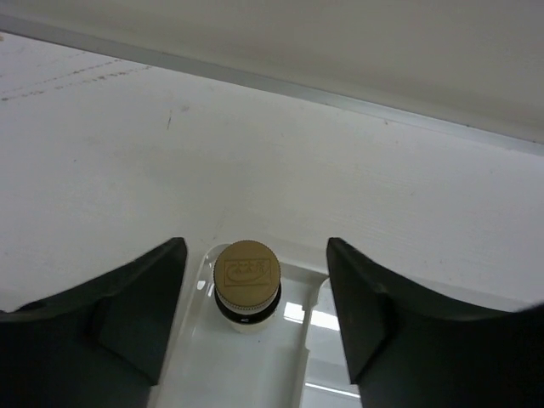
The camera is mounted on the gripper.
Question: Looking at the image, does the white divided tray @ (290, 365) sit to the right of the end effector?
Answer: Yes

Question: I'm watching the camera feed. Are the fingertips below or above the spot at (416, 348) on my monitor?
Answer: Above

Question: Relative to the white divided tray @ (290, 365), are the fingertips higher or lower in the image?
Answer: Higher

